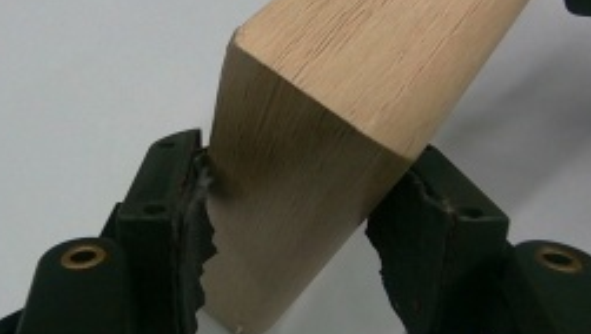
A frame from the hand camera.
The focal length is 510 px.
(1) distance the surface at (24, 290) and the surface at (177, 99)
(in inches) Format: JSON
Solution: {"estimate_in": 4.1}
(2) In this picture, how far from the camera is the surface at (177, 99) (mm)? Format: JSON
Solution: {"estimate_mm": 230}
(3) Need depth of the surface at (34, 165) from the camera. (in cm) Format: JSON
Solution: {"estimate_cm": 20.4}
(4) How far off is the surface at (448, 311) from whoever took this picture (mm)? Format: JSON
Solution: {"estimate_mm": 81}
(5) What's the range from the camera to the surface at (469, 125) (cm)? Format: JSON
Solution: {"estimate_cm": 22.8}
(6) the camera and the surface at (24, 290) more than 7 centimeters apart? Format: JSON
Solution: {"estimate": true}
